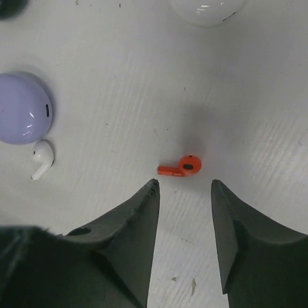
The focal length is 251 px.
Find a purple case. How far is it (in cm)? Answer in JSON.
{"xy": [17, 106], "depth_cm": 16.5}
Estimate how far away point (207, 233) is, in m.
0.185
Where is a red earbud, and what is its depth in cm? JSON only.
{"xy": [181, 167], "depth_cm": 16.5}
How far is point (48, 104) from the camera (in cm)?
17.2
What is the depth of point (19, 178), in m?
0.199
